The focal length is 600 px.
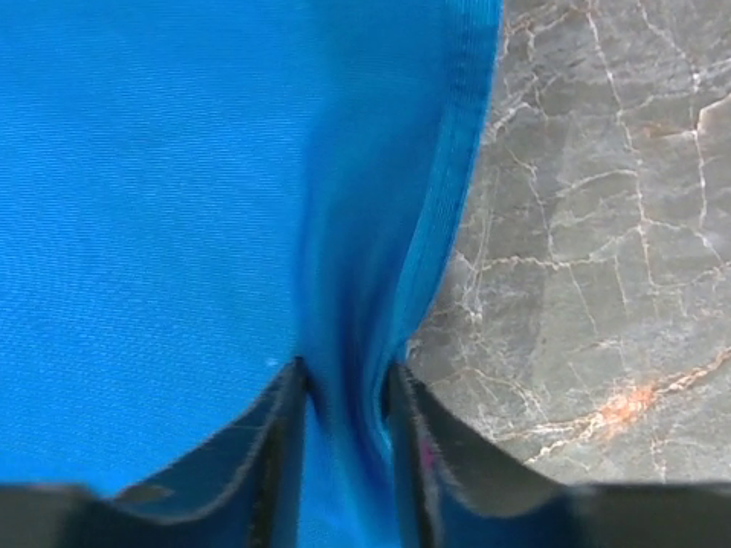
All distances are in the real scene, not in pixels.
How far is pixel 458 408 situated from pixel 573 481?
45 mm

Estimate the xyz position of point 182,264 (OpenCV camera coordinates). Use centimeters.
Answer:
(-4.5, -0.2, 14.5)

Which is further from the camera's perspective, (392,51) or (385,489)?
(385,489)

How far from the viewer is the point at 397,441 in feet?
0.43

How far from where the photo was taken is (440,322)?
0.488 feet

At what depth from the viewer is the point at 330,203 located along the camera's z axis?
5.43 inches

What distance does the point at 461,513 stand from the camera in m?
0.06

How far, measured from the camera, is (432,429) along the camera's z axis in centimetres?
10.0

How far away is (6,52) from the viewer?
125mm

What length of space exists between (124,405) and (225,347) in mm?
33

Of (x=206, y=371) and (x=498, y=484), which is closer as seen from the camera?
(x=498, y=484)

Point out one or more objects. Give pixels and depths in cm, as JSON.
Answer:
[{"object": "napkin", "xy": [98, 156], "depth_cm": 13.4}]

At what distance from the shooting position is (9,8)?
122 mm

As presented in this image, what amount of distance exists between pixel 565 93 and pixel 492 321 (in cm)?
5.5

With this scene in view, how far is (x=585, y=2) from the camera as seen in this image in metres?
0.12

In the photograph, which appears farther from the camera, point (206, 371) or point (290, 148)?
point (206, 371)

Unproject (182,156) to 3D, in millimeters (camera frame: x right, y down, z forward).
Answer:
(-41, -26, 135)

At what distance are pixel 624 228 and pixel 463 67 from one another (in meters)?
0.05
